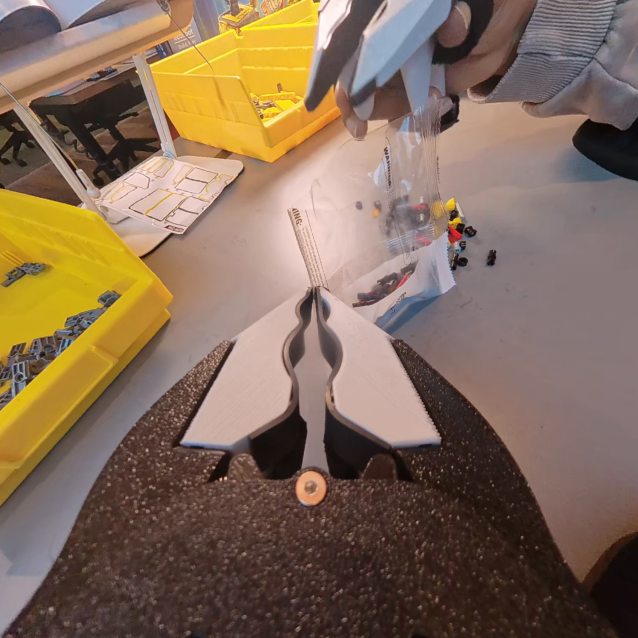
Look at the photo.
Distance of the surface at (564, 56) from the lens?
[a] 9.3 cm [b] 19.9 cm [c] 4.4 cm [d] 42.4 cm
b
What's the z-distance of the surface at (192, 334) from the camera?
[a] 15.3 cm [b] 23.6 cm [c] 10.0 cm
b
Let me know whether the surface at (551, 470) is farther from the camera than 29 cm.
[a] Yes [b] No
b
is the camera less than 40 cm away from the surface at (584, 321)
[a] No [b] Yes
b
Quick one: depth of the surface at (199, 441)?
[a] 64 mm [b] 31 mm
a
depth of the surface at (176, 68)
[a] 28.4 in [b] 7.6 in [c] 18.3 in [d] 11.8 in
c
